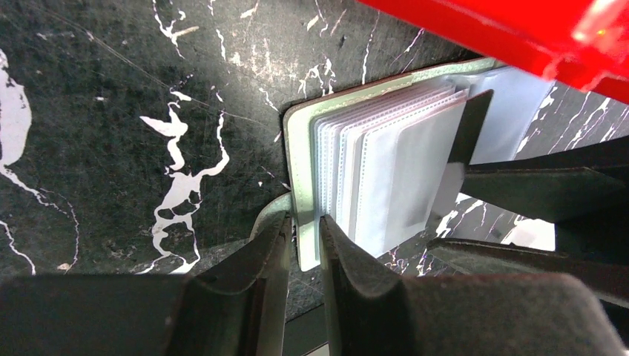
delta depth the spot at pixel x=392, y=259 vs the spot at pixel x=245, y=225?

approximately 3.8 in

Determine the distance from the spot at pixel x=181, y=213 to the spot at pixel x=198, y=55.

approximately 2.4 in

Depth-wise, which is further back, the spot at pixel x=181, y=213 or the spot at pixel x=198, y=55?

the spot at pixel x=181, y=213

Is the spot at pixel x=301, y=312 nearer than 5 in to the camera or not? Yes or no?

no

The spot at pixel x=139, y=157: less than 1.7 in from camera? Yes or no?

no

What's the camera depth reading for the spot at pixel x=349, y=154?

approximately 4.6 in

